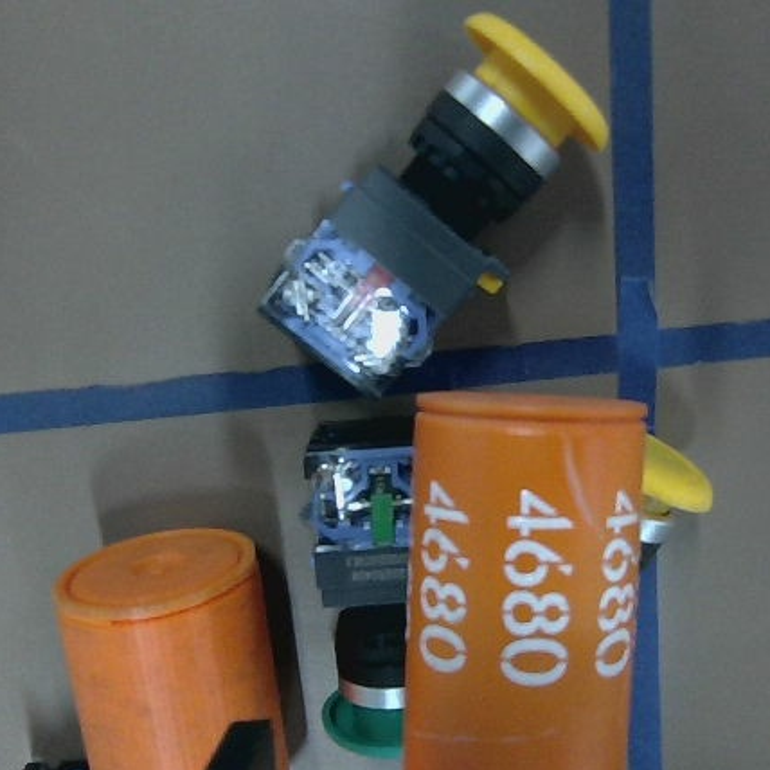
If a crop box centered on the buttons @ (393, 281) were slid until it was centered on the orange cylinder @ (524, 632), would it slide right or left?
right
If this photo were mirrored by mistake, on which side of the buttons @ (393, 281) would the orange cylinder @ (524, 632) appear, right or left?
left
